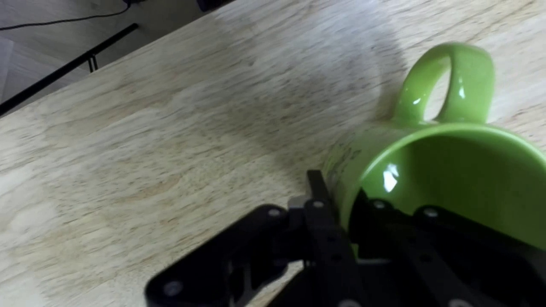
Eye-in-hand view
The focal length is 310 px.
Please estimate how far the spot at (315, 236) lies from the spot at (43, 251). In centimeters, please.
roughly 23.5 centimeters
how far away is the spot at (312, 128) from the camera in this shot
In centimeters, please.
I'd estimate 21.0 centimeters.
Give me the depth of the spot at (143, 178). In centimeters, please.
Maybe 22.2 centimeters.
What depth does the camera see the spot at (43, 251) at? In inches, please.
I'd estimate 9.3 inches.
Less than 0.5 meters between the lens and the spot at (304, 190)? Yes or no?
Yes
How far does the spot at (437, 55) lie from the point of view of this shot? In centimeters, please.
15.7 centimeters.
